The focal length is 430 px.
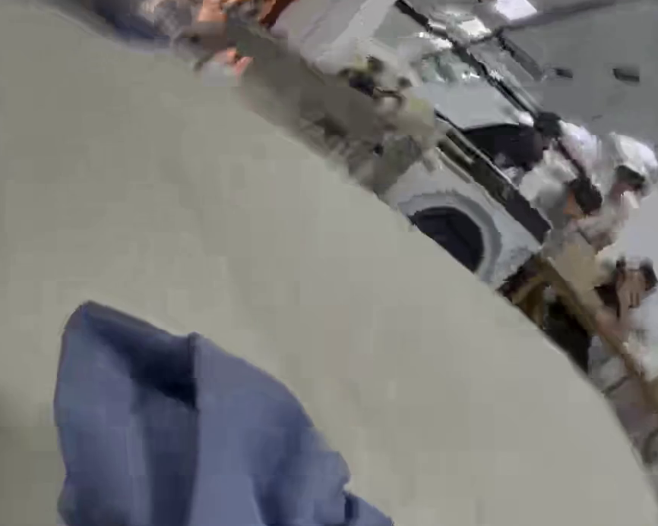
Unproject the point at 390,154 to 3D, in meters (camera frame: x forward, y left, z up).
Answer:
(1.683, -0.246, 0.428)

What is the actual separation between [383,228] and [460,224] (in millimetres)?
880

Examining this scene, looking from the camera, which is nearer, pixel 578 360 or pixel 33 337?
pixel 33 337

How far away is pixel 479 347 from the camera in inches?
23.59

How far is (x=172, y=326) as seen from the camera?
0.761 feet

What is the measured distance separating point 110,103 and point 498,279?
1526 mm

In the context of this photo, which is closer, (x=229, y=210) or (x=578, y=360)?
(x=229, y=210)

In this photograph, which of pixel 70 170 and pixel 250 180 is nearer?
pixel 70 170

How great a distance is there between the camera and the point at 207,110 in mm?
703

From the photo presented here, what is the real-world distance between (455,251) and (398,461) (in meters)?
1.44

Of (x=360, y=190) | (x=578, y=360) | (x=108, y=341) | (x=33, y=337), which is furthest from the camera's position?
(x=578, y=360)

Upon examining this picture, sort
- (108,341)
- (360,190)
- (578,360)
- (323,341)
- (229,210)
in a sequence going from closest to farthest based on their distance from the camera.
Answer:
1. (108,341)
2. (323,341)
3. (229,210)
4. (360,190)
5. (578,360)

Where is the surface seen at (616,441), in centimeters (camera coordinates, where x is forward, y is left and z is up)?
(82.2, -69.1, -37.5)

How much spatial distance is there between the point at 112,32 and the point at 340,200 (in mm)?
563

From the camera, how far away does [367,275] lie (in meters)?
0.52

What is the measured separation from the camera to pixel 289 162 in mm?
752

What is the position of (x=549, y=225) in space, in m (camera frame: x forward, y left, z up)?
(1.550, -0.847, 0.167)

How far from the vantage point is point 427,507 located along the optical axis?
24.9 centimetres

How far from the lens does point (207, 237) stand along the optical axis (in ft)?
1.10

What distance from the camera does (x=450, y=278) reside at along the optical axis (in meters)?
0.83

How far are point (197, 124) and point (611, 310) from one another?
2.36 metres

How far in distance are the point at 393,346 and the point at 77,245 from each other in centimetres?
29.0

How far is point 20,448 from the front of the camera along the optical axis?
12.3 centimetres
